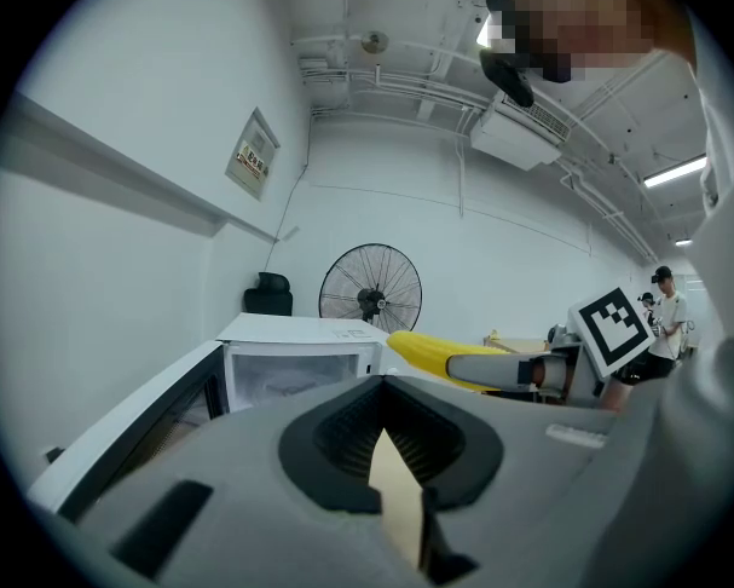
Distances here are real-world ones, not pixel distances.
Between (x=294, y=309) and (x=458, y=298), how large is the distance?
5.395 ft

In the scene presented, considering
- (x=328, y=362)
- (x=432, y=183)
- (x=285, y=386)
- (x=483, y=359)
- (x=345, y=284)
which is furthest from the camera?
(x=432, y=183)

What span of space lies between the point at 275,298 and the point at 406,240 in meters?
1.318

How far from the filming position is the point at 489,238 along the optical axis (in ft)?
5.585

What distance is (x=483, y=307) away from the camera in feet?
5.668

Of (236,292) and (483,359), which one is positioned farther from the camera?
(236,292)

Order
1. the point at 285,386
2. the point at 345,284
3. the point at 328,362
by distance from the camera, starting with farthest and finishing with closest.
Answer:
1. the point at 345,284
2. the point at 328,362
3. the point at 285,386

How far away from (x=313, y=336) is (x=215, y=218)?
115.8 centimetres

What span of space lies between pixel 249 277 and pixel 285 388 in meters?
1.150

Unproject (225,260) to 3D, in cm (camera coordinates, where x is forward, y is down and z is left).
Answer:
(104.5, -21.3, 94.2)

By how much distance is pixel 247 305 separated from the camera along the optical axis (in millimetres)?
1248

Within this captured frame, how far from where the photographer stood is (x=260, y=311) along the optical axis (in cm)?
132.8

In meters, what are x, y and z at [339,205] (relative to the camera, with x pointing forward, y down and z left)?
(1.706, -0.887, 0.285)

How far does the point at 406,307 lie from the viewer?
1.239 m

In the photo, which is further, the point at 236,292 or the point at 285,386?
the point at 236,292

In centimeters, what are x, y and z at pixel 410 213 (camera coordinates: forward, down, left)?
(170.3, -80.9, -43.2)

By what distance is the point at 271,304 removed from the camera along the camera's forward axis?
1429 mm

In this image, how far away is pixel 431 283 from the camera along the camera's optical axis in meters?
1.721

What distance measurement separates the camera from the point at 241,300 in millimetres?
1259

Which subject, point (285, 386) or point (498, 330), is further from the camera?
point (498, 330)

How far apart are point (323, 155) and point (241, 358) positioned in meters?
2.064

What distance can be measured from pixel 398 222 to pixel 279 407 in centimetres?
183.6

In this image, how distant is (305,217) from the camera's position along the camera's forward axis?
5.597ft
